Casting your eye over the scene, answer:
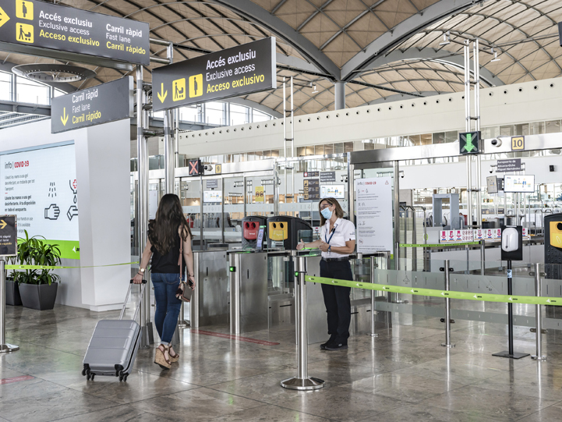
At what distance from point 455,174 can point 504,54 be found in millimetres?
14692

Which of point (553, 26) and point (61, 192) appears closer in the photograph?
point (61, 192)

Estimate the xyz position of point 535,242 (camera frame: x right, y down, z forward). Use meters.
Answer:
(5.77, 0.73, 13.50)

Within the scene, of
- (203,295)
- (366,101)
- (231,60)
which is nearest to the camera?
(231,60)

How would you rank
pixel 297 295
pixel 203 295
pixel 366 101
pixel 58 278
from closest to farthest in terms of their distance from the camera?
pixel 297 295 < pixel 203 295 < pixel 58 278 < pixel 366 101

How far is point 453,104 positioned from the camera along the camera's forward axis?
2298 cm

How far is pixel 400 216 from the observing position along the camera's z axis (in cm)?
935

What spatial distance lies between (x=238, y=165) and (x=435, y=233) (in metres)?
5.36

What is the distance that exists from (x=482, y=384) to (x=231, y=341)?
9.83 feet

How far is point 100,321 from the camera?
5.32 meters

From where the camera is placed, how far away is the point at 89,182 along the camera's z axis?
9.14 m

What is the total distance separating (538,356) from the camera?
5.81 m

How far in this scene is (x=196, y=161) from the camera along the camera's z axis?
14490mm

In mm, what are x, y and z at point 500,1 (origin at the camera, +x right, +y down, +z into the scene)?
(9680, -9233, 26187)

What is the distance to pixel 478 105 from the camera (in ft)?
36.0

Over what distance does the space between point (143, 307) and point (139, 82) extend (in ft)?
8.85

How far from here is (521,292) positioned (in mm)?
6132

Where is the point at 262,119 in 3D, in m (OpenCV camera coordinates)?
(-1.42, -6.94, 45.42)

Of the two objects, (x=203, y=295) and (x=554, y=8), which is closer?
(x=203, y=295)

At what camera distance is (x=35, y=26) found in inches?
231

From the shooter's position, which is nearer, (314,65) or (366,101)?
(314,65)

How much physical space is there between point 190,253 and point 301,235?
3.68m

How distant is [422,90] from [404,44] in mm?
11917
